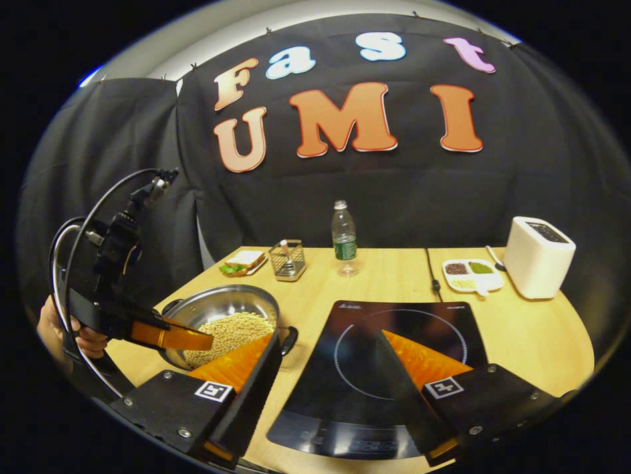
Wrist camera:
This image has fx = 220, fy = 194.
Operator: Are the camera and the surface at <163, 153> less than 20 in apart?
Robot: no
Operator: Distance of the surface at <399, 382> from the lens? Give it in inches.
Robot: roughly 3.0 in
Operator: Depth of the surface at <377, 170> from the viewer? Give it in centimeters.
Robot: roughly 63.1 cm
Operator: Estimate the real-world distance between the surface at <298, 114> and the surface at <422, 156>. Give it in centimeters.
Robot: roughly 41.6 cm
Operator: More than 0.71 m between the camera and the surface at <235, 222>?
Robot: yes
